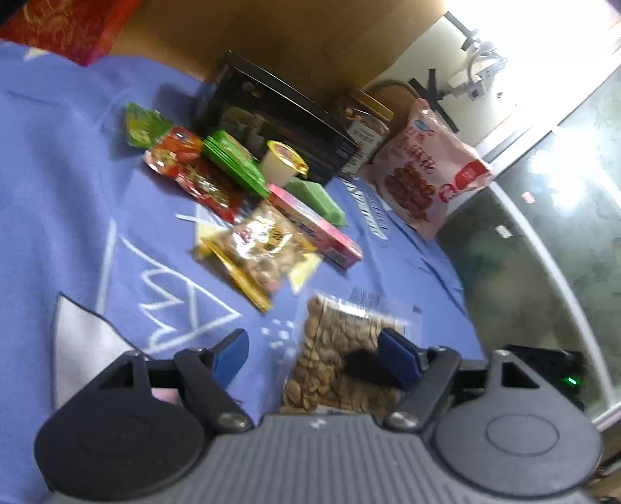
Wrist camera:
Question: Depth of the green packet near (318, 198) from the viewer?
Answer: 325 mm

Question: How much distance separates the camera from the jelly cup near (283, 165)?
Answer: 265 mm

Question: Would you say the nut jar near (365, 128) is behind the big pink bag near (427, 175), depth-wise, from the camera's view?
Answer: No

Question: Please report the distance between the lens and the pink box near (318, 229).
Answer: 281 mm

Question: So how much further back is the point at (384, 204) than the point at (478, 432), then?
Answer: 501 mm

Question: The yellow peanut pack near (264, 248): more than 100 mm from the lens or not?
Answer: Yes

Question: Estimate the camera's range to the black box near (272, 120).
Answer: 288 mm

